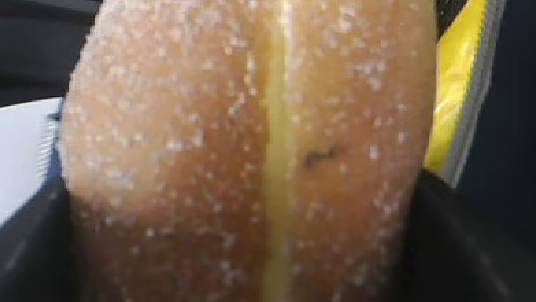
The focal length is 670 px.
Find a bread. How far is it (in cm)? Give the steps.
Location: (258, 143)
Edge pixels: (62, 132), (428, 132)
Apparent size = 428 - 62 = 366 px
Real size ≈ 5.9 cm
Distance from the camera = focal length * real size / apparent size = 670 * 5.9 / 366 = 10.8 cm
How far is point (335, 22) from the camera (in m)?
0.101
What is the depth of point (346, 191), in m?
0.099
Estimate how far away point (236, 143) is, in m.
0.099
